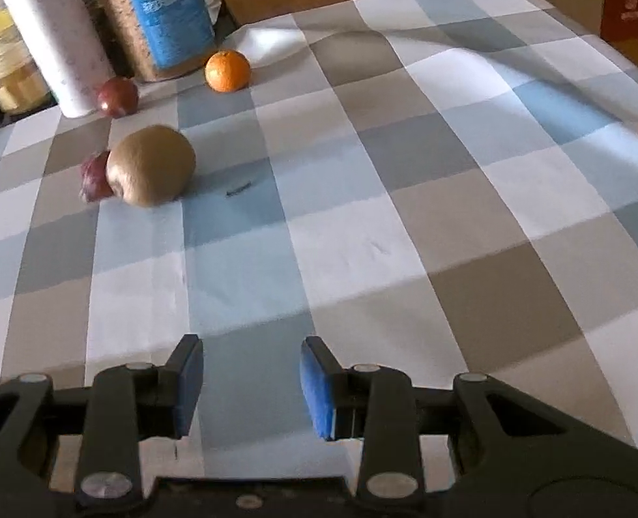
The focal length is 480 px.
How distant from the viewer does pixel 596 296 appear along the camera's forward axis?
0.748ft

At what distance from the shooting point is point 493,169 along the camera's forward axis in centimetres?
29.3

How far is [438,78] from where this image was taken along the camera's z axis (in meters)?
0.359

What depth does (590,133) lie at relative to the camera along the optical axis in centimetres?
29.8

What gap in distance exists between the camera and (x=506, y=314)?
23.2cm

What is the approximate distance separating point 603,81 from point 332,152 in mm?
245

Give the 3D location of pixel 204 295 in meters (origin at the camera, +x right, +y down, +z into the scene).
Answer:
(-0.063, 0.021, 0.264)

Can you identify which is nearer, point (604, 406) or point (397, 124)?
point (604, 406)

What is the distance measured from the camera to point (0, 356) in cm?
25.3

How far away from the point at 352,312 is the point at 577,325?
0.118 meters

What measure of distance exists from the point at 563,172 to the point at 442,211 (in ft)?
0.295

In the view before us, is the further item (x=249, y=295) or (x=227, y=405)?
(x=249, y=295)

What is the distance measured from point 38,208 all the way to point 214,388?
0.738 ft

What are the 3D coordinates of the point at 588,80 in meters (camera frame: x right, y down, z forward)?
(0.228, -0.140, 0.339)

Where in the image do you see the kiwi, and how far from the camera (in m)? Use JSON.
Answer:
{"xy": [151, 164], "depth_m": 0.286}

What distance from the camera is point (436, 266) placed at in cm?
25.6

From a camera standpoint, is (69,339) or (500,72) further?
(500,72)

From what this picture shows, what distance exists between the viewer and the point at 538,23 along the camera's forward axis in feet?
1.326
